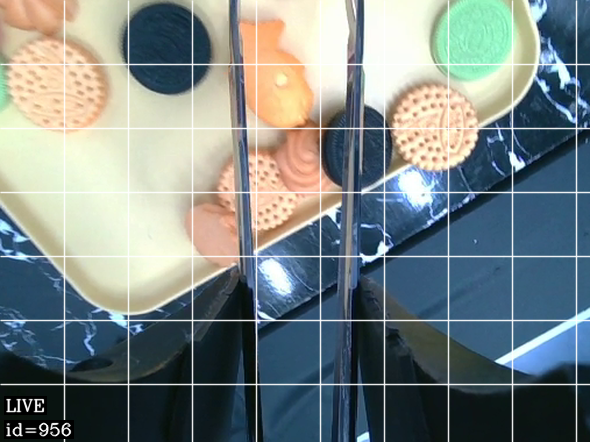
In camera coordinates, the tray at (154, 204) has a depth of 27.7 cm.
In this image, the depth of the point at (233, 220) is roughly 26.1 cm.
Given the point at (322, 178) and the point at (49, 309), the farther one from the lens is the point at (49, 309).
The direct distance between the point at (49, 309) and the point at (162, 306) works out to 7.4 cm.
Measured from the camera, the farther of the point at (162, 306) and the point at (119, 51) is the point at (162, 306).
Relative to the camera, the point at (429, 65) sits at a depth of 25.7 cm.
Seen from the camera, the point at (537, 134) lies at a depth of 27.8 cm.
